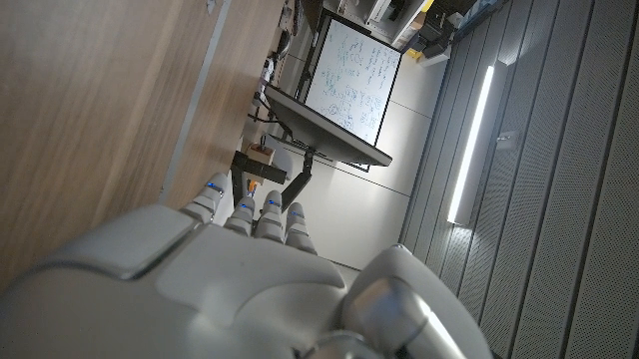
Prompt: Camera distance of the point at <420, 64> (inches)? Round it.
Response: 98 inches.

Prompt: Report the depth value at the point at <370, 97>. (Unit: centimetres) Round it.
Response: 211 centimetres.

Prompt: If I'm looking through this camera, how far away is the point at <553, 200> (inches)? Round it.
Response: 47 inches.

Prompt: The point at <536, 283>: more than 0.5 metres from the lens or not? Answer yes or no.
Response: Yes.

